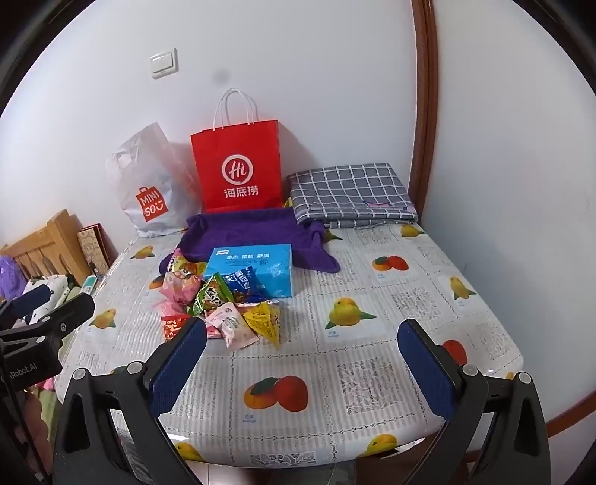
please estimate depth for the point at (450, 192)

Close to 0.58 m.

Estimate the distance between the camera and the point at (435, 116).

It's roughly 0.54 m from the lens.

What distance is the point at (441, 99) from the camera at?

Maybe 0.49 m.

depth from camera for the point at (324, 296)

I'd estimate 0.40 m.

